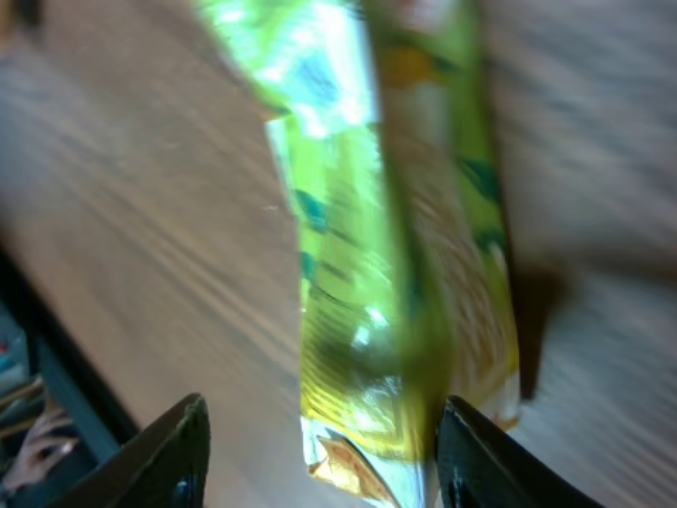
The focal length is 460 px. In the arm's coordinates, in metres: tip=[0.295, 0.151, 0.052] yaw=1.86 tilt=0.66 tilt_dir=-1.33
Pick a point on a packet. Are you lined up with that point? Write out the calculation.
Packet: pixel (360, 69)
Going straight down, the gripper lands at: (358, 385)
Error right in the picture ~ -0.011 m
Error up in the picture ~ 0.067 m
Picture right, in the arm's axes = (cos(yaw), sin(yaw)) = (cos(1.86), sin(1.86)) = (-0.285, 0.958)
Picture up, in the arm's axes = (-sin(yaw), cos(yaw)) = (-0.958, -0.285)
Move = error right * picture right + error up * picture up = -0.011 * (-0.285, 0.958) + 0.067 * (-0.958, -0.285) = (-0.061, -0.030) m
Goal = tip + move = (0.295, 0.151) + (-0.061, -0.030) = (0.234, 0.121) m
Length of the move = sqrt((-0.061)**2 + (-0.030)**2) = 0.068 m
Lined up (within 0.02 m)? 0.068 >= 0.02, so no
